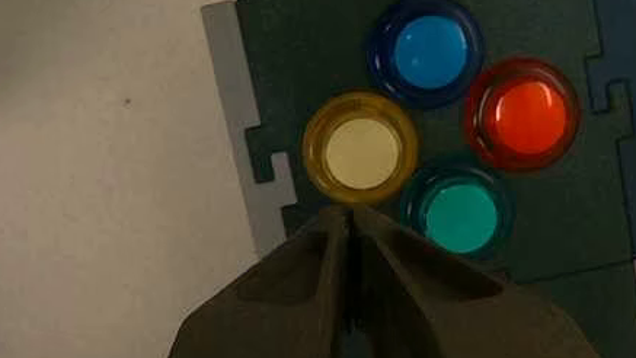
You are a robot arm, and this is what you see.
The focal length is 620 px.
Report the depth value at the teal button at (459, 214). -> Approximately 17.3 centimetres.
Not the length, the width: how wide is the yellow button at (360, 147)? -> Approximately 3.3 centimetres.
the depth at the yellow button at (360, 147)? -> Approximately 17.3 centimetres.
